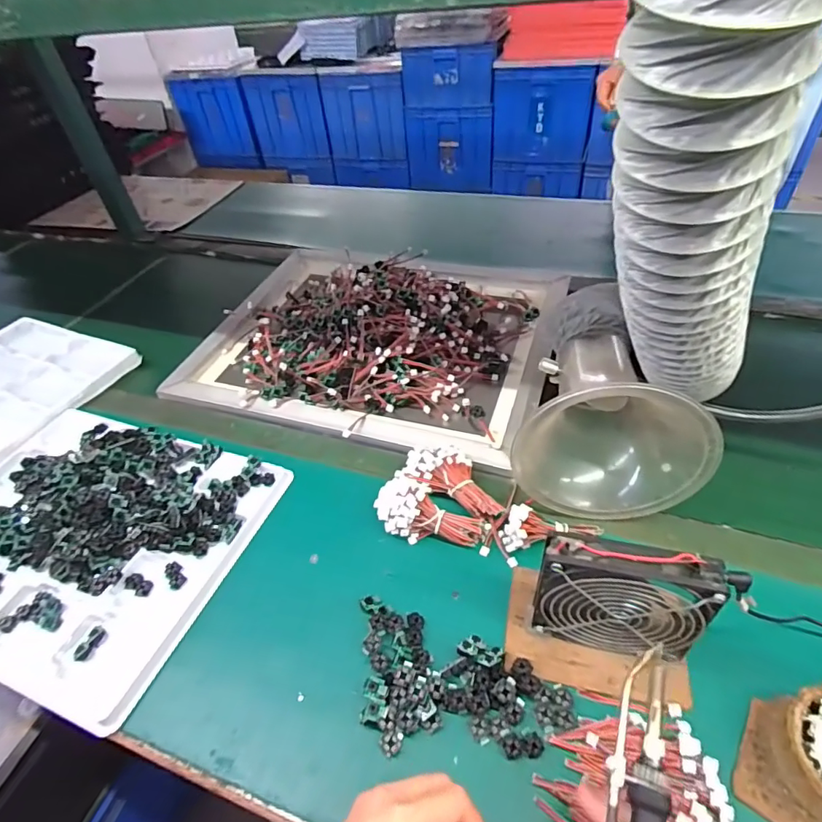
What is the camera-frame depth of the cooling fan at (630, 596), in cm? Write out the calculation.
Edges: (538, 571), (721, 609)
Actual size parallel to the image plane ≈ 14.3 cm
Size in the image = √((721 − 538)² + (609 − 571)²) = 187 px
Focal length ≈ 500 px
Depth = focal length × actual size / size in the image = 500 × 14.3 / 187 = 38.2 cm
